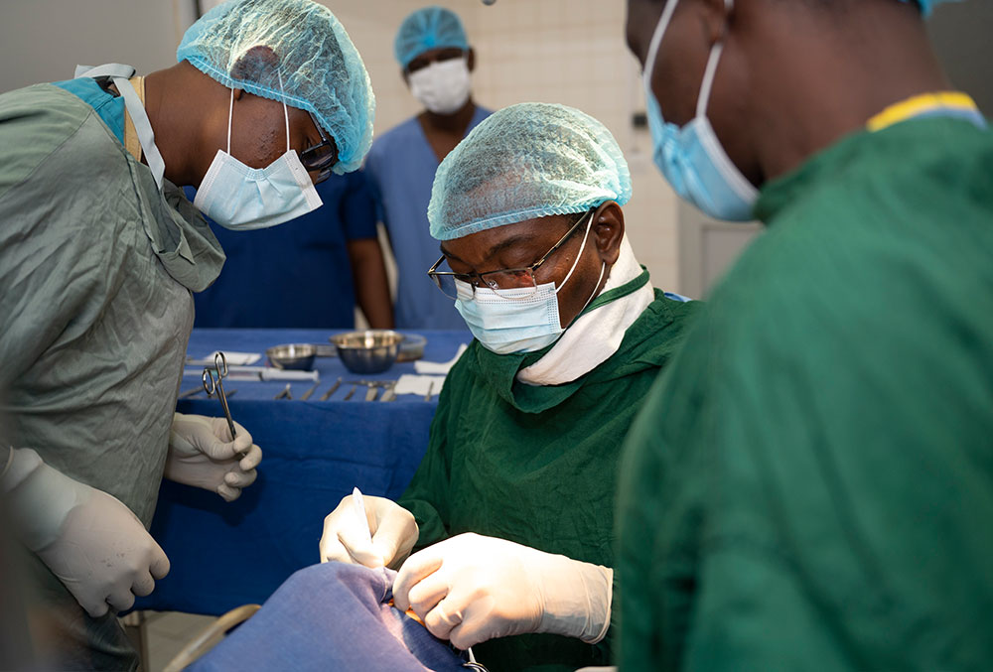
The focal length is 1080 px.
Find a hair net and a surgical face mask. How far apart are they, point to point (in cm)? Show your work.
Hair net: pixel (525, 170), depth ≈ 123.5 cm
Surgical face mask: pixel (516, 312), depth ≈ 126.3 cm
Gap across the image ≈ 16.1 cm
Depth gap = 126.3 - 123.5 = 2.8 cm
Distance = √(gap across the image² + depth gap²) = √(16.1² + 2.8²) = 16.3 cm
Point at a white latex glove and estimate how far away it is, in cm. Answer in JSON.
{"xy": [502, 592], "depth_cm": 109.1}
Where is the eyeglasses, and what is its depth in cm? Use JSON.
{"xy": [497, 279], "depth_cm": 127.1}
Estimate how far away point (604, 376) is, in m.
1.266
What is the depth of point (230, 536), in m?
1.621
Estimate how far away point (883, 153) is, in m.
0.718
